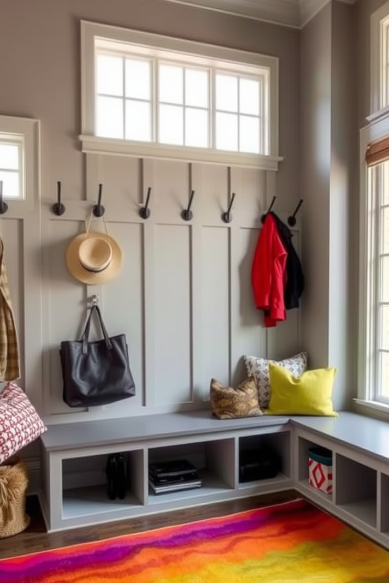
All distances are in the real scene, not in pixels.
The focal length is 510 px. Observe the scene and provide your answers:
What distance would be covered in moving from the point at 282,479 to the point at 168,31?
9.82 feet

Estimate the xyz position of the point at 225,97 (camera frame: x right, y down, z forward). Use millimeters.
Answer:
(222, -1337, 3661)

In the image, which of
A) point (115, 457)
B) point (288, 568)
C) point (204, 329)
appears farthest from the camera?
point (204, 329)

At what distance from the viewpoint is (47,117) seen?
3.20 metres

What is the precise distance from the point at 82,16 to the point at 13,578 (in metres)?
3.15

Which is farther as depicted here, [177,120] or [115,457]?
[177,120]

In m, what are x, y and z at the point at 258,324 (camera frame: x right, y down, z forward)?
(0.46, 0.24, 3.60)

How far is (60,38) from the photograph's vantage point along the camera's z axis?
10.7 ft

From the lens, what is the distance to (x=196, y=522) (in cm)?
267

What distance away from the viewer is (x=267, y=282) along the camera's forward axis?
11.4 ft

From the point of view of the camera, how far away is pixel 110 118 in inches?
133

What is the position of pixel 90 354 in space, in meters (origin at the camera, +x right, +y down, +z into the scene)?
(-0.63, 0.39, 3.11)

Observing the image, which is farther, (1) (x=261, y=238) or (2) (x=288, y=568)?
(1) (x=261, y=238)

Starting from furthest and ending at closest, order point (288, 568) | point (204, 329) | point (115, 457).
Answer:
point (204, 329) > point (115, 457) > point (288, 568)

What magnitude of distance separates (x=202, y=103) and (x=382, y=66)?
1.16m

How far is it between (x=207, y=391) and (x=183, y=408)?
0.68ft

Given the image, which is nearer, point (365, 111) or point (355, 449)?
point (355, 449)

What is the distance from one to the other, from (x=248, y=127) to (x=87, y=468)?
8.44ft

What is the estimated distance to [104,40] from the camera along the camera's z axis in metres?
3.36

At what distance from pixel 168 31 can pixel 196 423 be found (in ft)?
8.31

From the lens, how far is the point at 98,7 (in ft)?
11.0

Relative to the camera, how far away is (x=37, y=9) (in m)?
3.22

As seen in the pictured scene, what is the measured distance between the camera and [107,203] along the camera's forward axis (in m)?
3.27
